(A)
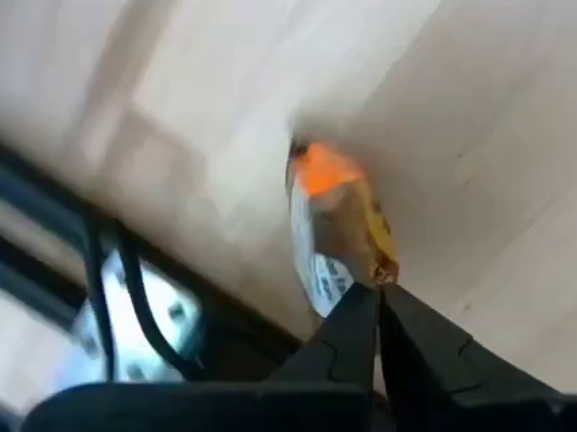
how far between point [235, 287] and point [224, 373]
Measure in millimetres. 46
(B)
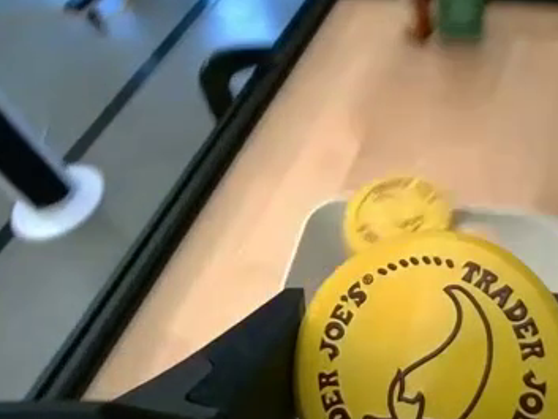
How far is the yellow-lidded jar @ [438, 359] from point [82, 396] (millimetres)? 313
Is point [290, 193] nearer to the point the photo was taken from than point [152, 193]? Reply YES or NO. YES.
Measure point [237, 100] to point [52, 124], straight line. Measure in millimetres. 1895
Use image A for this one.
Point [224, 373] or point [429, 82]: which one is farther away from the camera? point [224, 373]
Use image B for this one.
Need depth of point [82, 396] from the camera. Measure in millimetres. 338
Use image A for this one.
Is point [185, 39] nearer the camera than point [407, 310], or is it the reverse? point [407, 310]
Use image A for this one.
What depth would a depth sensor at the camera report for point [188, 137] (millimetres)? 219
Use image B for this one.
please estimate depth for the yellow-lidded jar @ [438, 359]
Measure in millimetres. 77
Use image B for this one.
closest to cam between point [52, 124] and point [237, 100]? point [237, 100]
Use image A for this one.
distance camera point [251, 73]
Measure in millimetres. 201
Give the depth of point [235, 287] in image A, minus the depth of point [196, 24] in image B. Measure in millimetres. -2133
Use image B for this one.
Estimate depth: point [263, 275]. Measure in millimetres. 358
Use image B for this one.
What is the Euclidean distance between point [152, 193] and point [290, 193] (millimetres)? 1402
